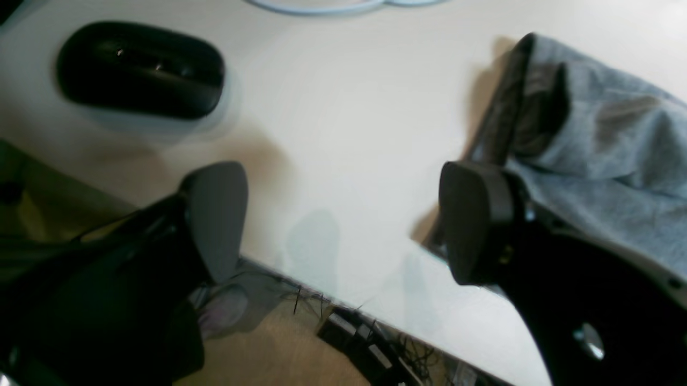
Seen from the camera, the surface at (x=439, y=342) lies at a depth of 18.8 cm.
Measured in 3D, the distance from the surface at (x=418, y=260) to the surface at (x=470, y=328) is 5.4 cm.
distance from the surface at (x=625, y=46) to the surface at (x=503, y=336) is roughly 23.5 cm
The camera sees the surface at (x=45, y=138) at a depth of 21.2 cm.
